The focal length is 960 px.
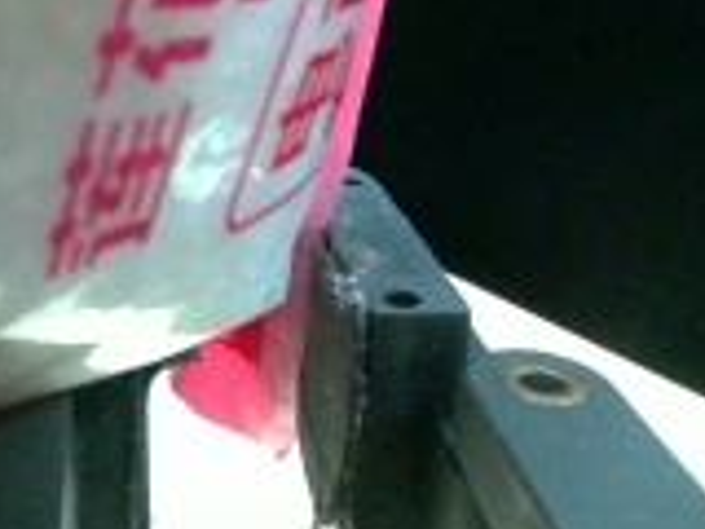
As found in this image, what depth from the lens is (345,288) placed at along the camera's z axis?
0.080 meters

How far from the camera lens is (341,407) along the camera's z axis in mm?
81

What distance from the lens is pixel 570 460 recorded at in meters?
0.068

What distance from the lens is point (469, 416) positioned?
0.245 ft

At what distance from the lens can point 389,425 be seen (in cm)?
8.0

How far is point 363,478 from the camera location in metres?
0.082

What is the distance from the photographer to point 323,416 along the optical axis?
0.280 feet

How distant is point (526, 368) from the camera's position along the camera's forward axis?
0.079 meters
